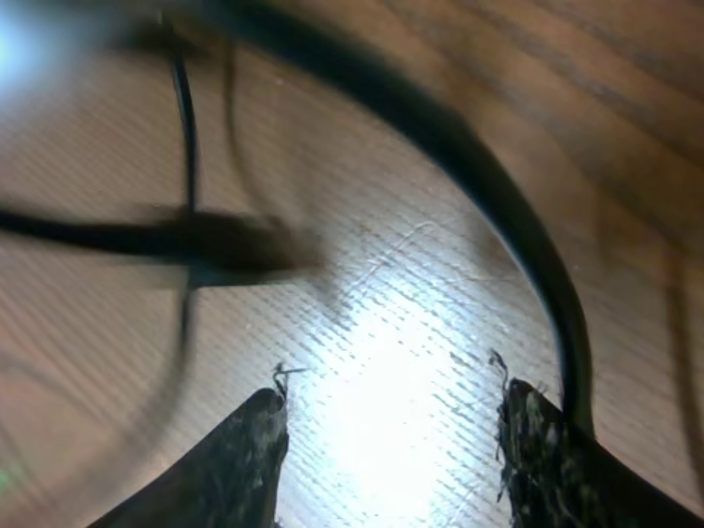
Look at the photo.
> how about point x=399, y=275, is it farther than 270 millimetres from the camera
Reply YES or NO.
NO.
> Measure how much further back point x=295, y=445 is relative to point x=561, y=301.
51 millimetres.
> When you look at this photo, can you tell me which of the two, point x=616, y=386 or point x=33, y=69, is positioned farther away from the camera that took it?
Point x=33, y=69.
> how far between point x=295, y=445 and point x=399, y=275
81 millimetres.
